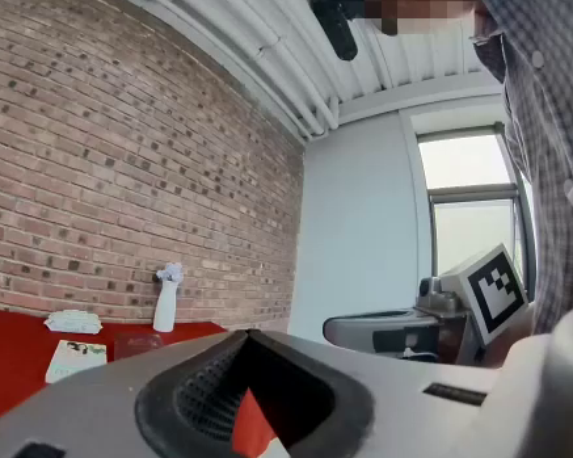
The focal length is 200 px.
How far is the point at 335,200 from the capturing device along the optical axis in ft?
6.206

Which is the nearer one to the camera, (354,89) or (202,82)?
(202,82)

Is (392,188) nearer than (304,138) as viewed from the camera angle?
Yes

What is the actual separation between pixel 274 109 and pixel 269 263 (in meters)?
1.405

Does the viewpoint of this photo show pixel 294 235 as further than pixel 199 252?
Yes

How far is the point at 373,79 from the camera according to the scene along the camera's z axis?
5.318 ft

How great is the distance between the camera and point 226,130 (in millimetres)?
1216

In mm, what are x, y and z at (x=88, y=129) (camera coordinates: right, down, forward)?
(-806, -446, 525)

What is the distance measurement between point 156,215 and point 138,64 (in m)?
0.846

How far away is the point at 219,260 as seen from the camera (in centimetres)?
113.1

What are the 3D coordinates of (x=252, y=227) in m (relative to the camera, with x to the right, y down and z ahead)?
(-0.242, -0.010, 1.400)

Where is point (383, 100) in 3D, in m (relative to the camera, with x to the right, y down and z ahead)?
(0.968, -1.208, 1.691)

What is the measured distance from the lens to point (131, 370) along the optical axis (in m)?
0.047

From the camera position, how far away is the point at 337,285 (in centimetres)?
168.8

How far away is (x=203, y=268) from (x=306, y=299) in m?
1.082

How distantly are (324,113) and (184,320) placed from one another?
6.245ft

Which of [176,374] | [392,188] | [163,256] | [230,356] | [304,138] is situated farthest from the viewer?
[304,138]

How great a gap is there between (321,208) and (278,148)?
0.687 meters

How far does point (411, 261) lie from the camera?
4.737ft

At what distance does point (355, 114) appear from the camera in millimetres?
1825

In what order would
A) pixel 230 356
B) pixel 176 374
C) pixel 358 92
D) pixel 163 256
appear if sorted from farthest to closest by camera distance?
pixel 358 92, pixel 163 256, pixel 230 356, pixel 176 374

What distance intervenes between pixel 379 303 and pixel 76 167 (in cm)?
202.6

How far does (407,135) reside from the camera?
5.372 feet
